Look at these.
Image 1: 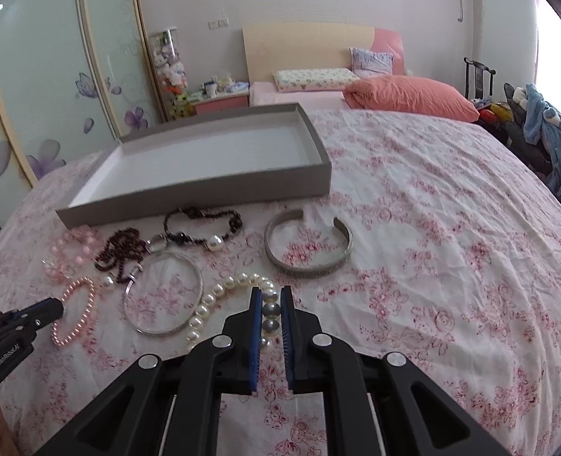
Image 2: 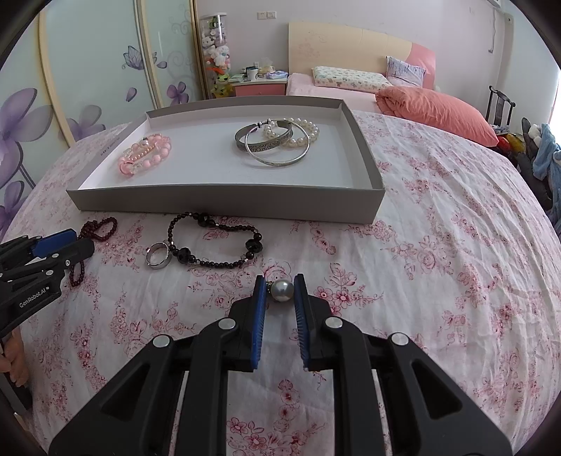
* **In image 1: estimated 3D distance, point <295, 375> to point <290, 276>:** 0.10 m
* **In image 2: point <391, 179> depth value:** 0.20 m
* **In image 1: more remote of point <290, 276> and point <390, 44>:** point <390, 44>
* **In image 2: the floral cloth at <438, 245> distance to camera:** 0.14 m
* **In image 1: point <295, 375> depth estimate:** 0.06 m
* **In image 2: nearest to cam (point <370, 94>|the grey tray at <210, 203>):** the grey tray at <210, 203>
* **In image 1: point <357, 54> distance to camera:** 1.60 m
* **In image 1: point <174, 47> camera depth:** 1.46 m
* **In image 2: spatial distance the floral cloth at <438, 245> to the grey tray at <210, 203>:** 0.18 m
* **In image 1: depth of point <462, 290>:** 0.14 m
